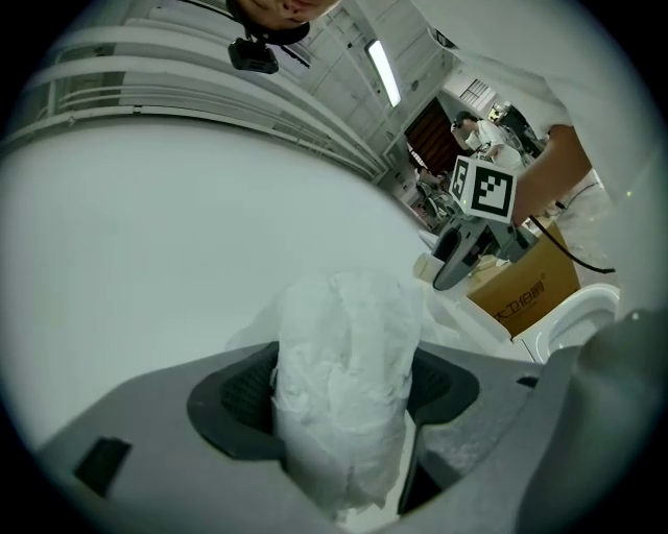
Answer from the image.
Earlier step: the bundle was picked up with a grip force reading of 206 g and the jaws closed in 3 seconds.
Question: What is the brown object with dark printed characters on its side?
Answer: A cardboard box

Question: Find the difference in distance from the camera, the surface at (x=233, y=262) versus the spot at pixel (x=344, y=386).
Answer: 223 mm

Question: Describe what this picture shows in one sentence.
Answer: A fisheye view from a gripper holding a crumpled white bundle over a white surface, with a second gripper, a cardboard box and a person in a white shirt in the background.

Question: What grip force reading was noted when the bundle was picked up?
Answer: 206 g

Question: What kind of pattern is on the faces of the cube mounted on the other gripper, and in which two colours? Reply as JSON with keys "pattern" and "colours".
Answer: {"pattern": "square fiducial marker", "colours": ["black", "white"]}

